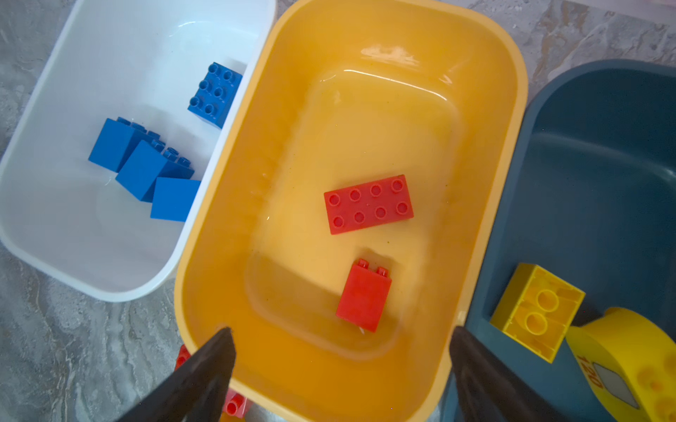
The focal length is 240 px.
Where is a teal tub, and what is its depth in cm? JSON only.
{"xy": [603, 183], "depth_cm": 17.8}
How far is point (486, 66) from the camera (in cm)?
15.3
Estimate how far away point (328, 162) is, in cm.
20.8
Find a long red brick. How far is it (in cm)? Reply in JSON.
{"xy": [368, 204], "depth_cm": 17.9}
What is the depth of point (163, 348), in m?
0.21
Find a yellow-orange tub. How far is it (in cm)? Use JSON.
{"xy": [365, 36], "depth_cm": 18.0}
